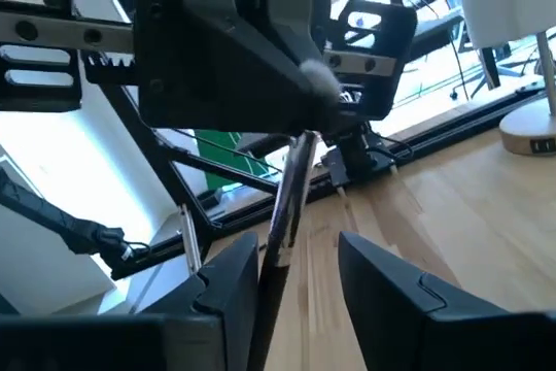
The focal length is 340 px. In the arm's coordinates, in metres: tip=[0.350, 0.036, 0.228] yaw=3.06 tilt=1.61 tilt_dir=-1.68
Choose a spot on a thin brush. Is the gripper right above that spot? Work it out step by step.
Thin brush: pixel (291, 196)
Going straight down, the gripper lands at: (304, 243)
Error right in the image ≈ 0.004 m
Error up in the image ≈ -0.009 m (measured in the arm's xy plane; from this camera angle, the point appears above the landing spot)
Image right, in the arm's axes = (cos(yaw), sin(yaw)) = (cos(3.06), sin(3.06)) = (-0.997, 0.082)
Image up, in the arm's axes = (-sin(yaw), cos(yaw)) = (-0.082, -0.997)
Move = error right × image right + error up × image up = 0.004 × (-0.997, 0.082) + (-0.009) × (-0.082, -0.997) = (-0.003, 0.009) m
Target = tip + move = (0.350, 0.036) + (-0.003, 0.009) = (0.347, 0.045) m
Distance to move = √((-0.003)² + 0.009²) = 0.009 m
Lined up (within 0.02 m)? 0.009 < 0.02, so yes
